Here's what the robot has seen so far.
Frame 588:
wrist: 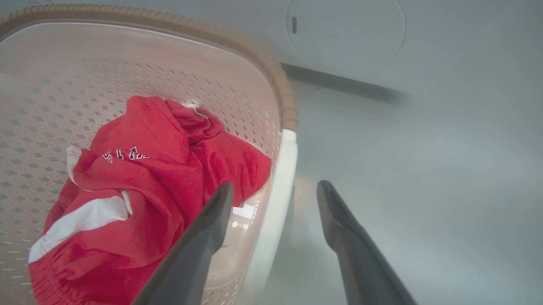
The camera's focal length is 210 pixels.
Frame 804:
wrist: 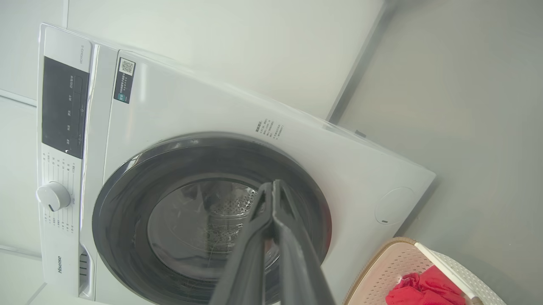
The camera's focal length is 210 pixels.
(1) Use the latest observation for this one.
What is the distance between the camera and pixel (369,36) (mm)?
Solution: 891 millimeters
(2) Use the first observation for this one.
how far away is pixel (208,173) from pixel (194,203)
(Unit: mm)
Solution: 32 millimeters
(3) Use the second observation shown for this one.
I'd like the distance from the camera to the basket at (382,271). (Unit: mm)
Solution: 441 millimeters
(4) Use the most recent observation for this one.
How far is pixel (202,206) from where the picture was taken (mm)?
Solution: 466 millimeters
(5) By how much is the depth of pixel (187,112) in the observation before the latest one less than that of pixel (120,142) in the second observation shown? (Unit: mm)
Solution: 142 millimeters
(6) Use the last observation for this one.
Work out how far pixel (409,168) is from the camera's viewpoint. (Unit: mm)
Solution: 461 millimeters
